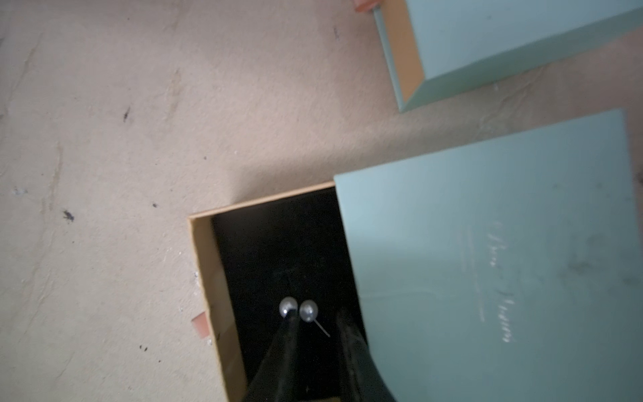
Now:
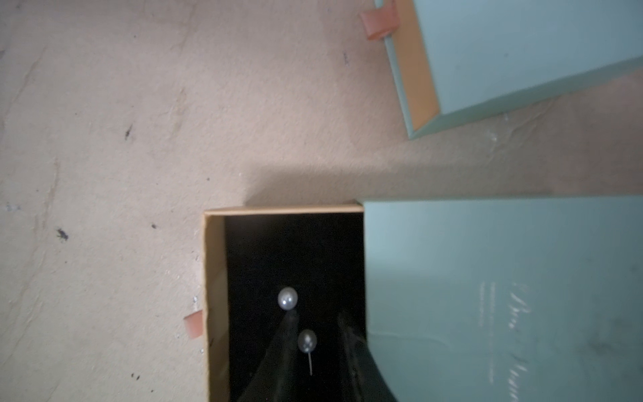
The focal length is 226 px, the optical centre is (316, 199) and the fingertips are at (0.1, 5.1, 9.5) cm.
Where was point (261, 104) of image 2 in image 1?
[254, 82]
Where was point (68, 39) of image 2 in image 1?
[64, 24]
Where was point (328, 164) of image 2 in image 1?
[320, 139]
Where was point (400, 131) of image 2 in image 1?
[391, 104]
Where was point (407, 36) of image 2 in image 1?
[394, 5]
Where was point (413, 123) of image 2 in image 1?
[403, 95]
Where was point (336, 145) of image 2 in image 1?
[328, 121]
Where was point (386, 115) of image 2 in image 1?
[377, 88]
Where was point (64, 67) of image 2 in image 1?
[61, 52]
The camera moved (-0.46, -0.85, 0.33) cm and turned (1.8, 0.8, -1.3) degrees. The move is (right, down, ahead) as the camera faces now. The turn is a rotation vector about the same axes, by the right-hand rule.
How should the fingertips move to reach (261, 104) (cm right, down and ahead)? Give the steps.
Match in image 1: (254, 82)
Lens distortion: small, but non-square pixels can throw off triangulation
Depth ≈ 11.6 cm
Right of the camera ≈ -2.8 cm
Down from the camera ≈ -4.6 cm
Offset = (right, down, depth) - fingertips = (-2.8, -4.6, 11.6) - (0.1, 5.1, 9.5) = (-2.9, -9.7, 2.1) cm
Between the fingers? no
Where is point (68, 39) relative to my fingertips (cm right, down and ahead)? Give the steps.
Match in image 1: (64, 24)
Lens distortion: small, but non-square pixels can throw off triangulation
Depth ≈ 12.2 cm
Right of the camera ≈ -13.4 cm
Down from the camera ≈ -8.1 cm
Offset = (right, down, depth) - fingertips = (-13.4, -8.1, 12.2) - (0.1, 5.1, 9.5) = (-13.5, -13.2, 2.7) cm
Between the fingers? no
